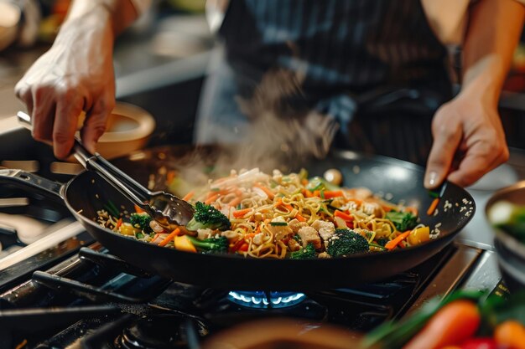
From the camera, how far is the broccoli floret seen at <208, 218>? 79.6 cm
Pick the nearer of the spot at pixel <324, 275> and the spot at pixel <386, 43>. The spot at pixel <324, 275>
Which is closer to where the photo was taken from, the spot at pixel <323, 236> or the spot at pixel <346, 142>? The spot at pixel <323, 236>
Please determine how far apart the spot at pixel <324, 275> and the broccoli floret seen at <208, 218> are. 13.3 cm
